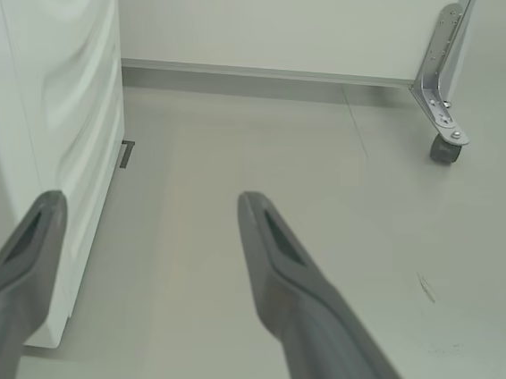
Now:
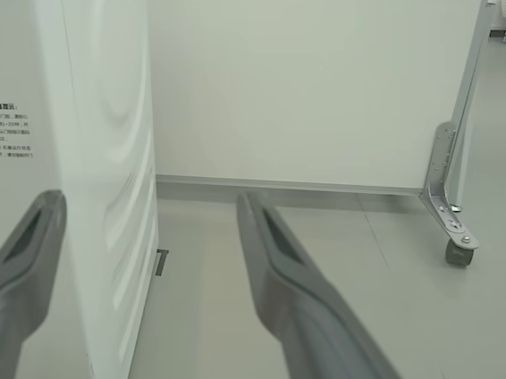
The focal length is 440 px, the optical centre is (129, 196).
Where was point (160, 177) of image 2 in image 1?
[127, 61]
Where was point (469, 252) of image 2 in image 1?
[457, 148]
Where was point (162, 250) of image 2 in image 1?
[127, 141]
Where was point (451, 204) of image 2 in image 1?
[443, 98]
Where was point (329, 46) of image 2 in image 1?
out of view
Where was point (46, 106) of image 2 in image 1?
out of view
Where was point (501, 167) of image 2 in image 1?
[495, 64]
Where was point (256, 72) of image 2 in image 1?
out of view
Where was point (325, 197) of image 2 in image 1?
[308, 89]
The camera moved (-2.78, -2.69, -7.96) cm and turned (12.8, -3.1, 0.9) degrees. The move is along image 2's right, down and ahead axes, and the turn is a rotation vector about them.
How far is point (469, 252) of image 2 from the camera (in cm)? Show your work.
Same point in image 1: (457, 148)
Lens distortion: too large to triangulate
Estimated depth ≈ 74.7 cm
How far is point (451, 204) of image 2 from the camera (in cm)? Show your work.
Same point in image 1: (443, 98)
Lens distortion: too large to triangulate
Estimated depth ≈ 88.5 cm
